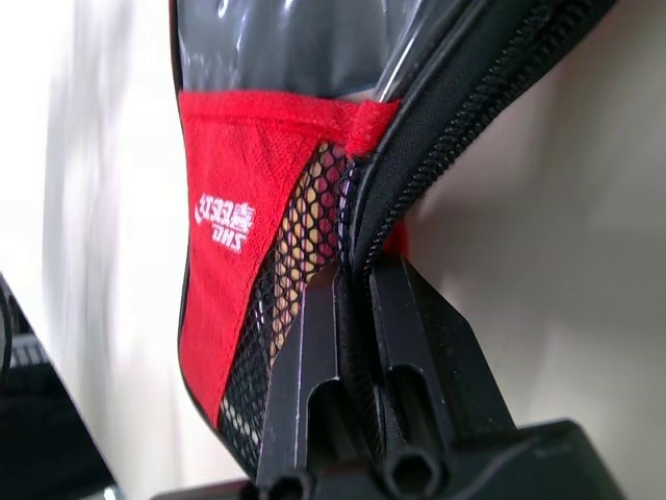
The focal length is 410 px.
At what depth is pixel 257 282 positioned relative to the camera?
4.61 inches

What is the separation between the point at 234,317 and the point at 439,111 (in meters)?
0.088

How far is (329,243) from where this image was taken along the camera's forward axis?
96 mm

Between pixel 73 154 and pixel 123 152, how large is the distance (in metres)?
0.077

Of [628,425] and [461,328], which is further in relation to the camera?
[628,425]

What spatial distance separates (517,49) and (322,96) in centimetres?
5.0

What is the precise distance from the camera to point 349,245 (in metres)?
0.092

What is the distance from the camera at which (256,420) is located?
0.127 meters

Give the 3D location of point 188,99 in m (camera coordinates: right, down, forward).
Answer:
(-0.046, -0.050, 0.137)

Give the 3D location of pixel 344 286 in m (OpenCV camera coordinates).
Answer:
(0.004, 0.008, 0.087)

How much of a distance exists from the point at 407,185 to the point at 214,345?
93 millimetres

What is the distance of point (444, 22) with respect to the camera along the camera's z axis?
0.067 meters

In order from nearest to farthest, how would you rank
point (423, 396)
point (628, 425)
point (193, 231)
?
point (423, 396)
point (628, 425)
point (193, 231)

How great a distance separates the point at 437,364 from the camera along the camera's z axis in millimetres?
62

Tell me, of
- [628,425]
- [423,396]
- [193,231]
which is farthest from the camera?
[193,231]

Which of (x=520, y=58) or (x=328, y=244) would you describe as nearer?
(x=520, y=58)

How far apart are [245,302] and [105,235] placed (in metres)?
0.167

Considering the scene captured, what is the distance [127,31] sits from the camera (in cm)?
23.5

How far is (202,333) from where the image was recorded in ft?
0.478

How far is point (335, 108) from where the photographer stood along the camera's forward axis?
0.093m

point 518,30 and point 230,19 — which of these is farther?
point 230,19

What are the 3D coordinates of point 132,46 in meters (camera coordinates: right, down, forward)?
(-0.110, -0.115, 0.230)

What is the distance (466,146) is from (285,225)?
50 mm
